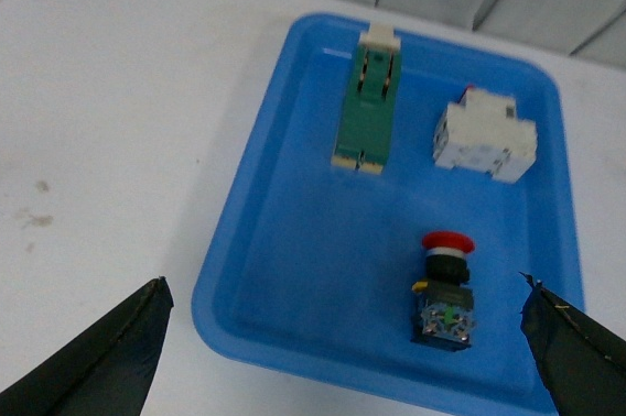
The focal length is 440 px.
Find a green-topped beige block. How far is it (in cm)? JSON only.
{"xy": [370, 100], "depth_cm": 37.2}
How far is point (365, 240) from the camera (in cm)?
34.0
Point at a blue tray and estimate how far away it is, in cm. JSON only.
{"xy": [281, 283], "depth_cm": 31.7}
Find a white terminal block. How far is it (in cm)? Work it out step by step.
Position in the image: (485, 134)
Edges: (439, 123), (537, 146)
Size in pixels = √((537 − 439)² + (146 − 123)²) = 101 px
Physical size ≈ 8.0 cm
Depth = focal length × physical size / size in pixels = 440 × 8.0 / 101 = 34.9 cm
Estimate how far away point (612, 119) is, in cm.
43.4
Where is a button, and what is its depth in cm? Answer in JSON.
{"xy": [445, 288], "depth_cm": 29.0}
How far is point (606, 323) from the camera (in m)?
0.327
